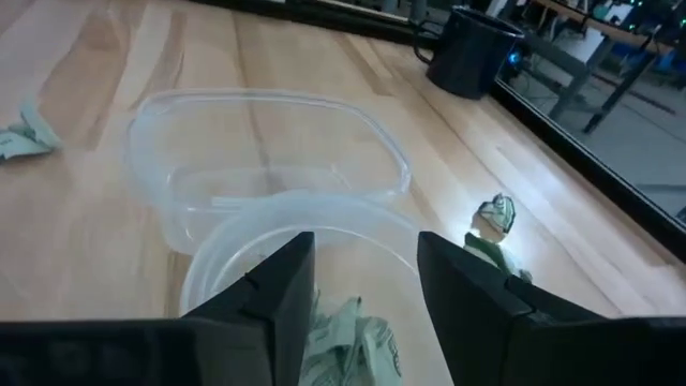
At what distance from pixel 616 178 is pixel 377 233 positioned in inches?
12.60

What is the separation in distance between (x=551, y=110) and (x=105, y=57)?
3336 mm

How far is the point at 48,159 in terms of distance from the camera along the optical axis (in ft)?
0.633

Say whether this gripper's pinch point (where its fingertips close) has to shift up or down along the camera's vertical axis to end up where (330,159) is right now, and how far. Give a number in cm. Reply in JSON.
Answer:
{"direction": "up", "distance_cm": 4.4}

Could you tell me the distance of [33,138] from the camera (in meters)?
0.190

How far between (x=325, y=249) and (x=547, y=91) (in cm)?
350.4

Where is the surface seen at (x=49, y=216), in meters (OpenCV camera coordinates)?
(-0.141, 0.012, 0.167)

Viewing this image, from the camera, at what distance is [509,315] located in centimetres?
6.0

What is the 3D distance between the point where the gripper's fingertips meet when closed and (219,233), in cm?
7.2

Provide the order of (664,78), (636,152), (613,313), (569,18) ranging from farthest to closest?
1. (664,78)
2. (636,152)
3. (569,18)
4. (613,313)

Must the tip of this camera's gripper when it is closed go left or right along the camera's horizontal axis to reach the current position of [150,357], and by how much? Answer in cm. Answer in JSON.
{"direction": "left", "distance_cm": 3.0}

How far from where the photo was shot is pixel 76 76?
25.7 centimetres

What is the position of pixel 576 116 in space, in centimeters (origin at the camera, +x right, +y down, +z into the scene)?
(218.7, -70.1, 321.3)

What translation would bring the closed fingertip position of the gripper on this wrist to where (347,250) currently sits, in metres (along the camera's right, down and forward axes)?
(-0.007, 0.016, 0.096)

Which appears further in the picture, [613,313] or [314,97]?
[314,97]

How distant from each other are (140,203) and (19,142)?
0.073 meters

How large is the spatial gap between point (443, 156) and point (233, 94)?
0.197 meters

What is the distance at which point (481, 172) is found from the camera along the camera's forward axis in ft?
1.059

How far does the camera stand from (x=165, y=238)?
177 millimetres

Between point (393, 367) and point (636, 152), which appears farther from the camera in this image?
point (636, 152)

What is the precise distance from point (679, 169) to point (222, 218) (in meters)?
4.130

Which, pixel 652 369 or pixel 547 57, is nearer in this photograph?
pixel 652 369

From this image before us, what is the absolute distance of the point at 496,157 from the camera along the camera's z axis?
0.357 metres

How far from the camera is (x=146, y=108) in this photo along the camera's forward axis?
0.253 meters

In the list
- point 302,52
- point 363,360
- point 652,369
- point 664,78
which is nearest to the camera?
point 652,369

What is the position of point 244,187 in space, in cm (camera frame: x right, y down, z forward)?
(-6.1, -0.3, 22.1)

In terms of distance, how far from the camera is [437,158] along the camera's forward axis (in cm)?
32.1
